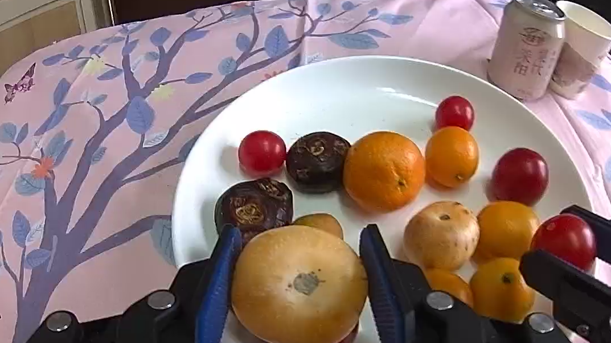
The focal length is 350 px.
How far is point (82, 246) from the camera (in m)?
0.197
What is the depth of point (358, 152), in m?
0.185
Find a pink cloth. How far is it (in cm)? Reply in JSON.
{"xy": [46, 211], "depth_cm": 21.7}
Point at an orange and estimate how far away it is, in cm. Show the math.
Pixel: (384, 167)
Edge pixels: (343, 171), (425, 171)
Span in pixels = 425 - 343 = 82 px
True span ≈ 4.5 cm
Depth = focal length · true span / span in pixels = 350 · 4.5 / 82 = 19.2 cm
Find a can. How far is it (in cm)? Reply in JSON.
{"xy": [530, 36], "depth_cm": 23.7}
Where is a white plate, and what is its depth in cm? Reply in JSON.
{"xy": [356, 95], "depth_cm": 26.8}
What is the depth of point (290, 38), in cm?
34.8
